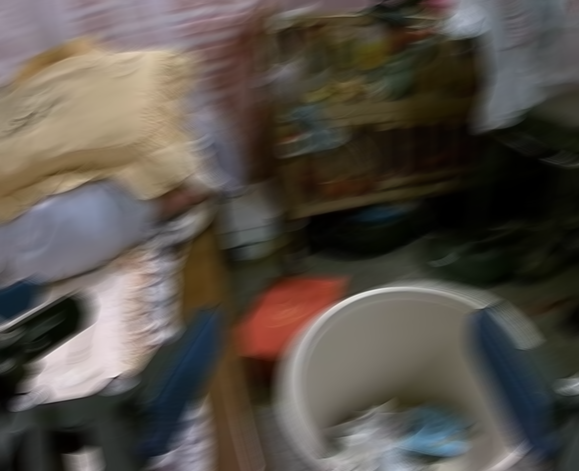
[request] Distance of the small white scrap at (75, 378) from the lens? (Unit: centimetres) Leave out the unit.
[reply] 35.2
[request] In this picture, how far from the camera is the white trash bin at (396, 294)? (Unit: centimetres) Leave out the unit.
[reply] 41.9
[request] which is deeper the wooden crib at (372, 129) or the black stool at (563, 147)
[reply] wooden crib
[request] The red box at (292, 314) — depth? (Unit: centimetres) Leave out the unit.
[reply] 91.3
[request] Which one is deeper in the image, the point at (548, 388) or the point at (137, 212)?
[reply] point at (137, 212)
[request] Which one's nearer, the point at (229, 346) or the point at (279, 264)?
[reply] point at (229, 346)
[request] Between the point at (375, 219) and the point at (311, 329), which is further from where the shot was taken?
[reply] point at (375, 219)
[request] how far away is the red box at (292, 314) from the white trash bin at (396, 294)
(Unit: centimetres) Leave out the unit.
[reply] 52.7
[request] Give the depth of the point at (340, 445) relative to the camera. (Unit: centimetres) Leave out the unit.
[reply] 42.2
